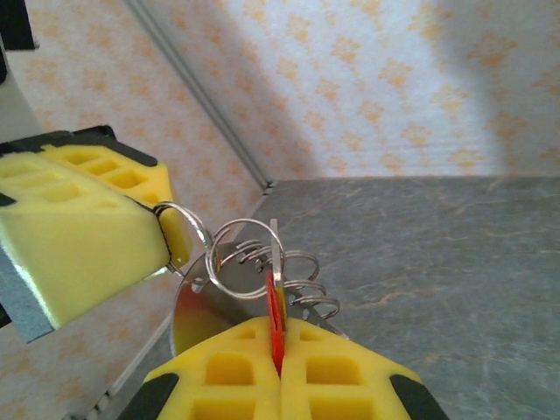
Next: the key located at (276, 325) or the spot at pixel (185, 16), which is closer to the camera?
key located at (276, 325)
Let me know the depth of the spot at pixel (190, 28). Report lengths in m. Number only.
0.746
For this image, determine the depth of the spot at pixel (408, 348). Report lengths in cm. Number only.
45.5
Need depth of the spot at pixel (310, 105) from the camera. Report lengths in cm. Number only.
72.3
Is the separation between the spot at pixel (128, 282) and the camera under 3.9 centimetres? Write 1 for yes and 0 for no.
0
